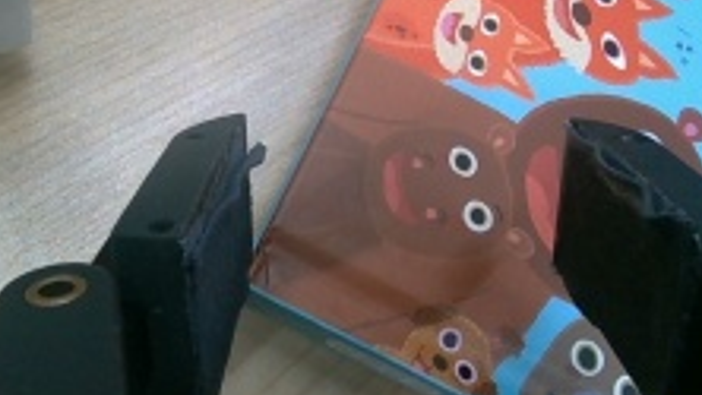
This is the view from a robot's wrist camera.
**Question:** How far does the camera sit from the spot at (x=668, y=273) (meters)?
**Answer:** roughly 0.074 m

**Question:** Please tell me the depth of the spot at (x=267, y=257) as seen from the camera. Report lengths in meters.
**Answer:** roughly 0.095 m

**Question:** Let me know the depth of the spot at (x=320, y=150). Report lengths in meters.
**Answer:** roughly 0.101 m

**Question:** Work out which of the spot at (x=412, y=298) and the spot at (x=592, y=298) is closer to the camera.
**Answer:** the spot at (x=592, y=298)

**Question:** Is the spot at (x=561, y=390) more distant from the camera than 0.05 m? (yes/no)
**Answer:** yes

**Question:** Compute the depth of the spot at (x=289, y=165) in camera coordinates. Report lengths in meters.
**Answer:** roughly 0.139 m

**Question:** How far off is the spot at (x=668, y=273) from the spot at (x=561, y=390) (meters)?
**Answer:** roughly 0.047 m

